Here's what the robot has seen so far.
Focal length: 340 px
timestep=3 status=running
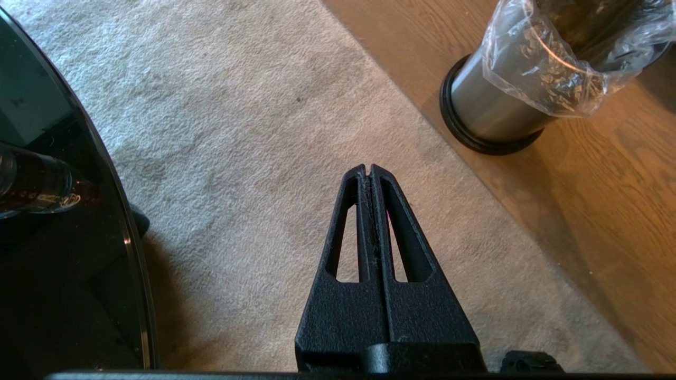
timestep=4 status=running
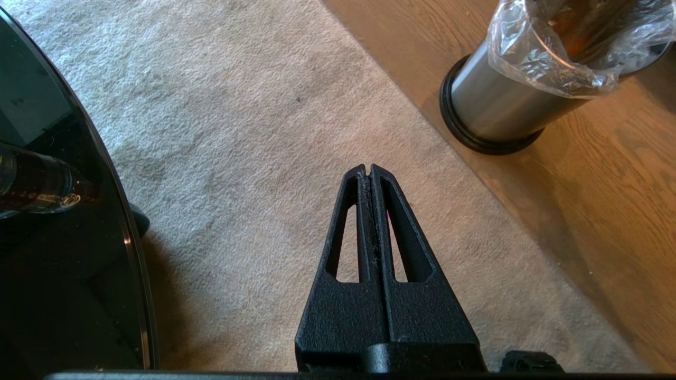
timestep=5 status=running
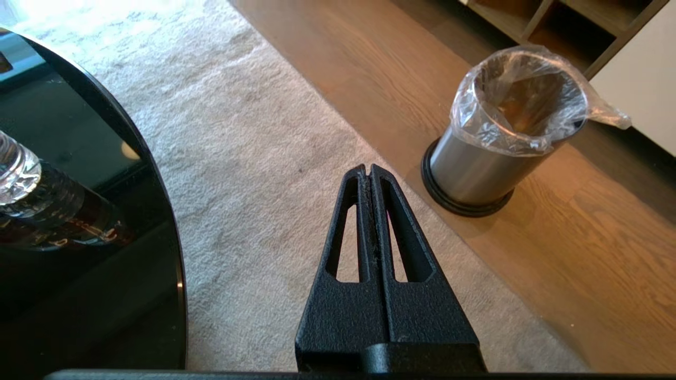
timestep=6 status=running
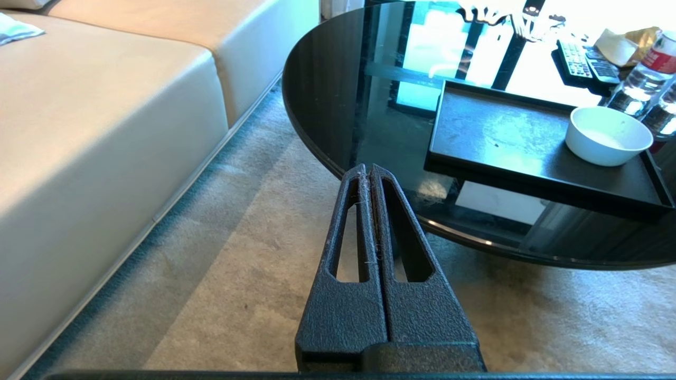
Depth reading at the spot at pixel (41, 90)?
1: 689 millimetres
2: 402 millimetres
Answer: 1: 689 millimetres
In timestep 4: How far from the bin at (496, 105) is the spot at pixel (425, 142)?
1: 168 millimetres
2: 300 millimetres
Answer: 1: 168 millimetres
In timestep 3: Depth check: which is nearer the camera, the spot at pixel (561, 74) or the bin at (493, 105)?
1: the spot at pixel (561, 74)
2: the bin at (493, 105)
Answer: 1: the spot at pixel (561, 74)
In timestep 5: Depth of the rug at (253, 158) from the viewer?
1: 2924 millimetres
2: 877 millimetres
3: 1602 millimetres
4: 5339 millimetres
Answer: 2: 877 millimetres
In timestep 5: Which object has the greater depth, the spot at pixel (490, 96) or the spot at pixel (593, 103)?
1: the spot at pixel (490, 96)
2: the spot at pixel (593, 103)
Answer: 1: the spot at pixel (490, 96)
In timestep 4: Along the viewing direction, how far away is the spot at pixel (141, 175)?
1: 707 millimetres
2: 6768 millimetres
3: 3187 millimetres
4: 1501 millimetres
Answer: 1: 707 millimetres
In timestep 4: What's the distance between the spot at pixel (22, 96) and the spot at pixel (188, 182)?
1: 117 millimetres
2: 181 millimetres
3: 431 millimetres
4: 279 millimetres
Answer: 3: 431 millimetres
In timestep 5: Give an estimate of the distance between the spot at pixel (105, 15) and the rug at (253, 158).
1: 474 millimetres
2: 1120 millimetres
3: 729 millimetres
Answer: 3: 729 millimetres
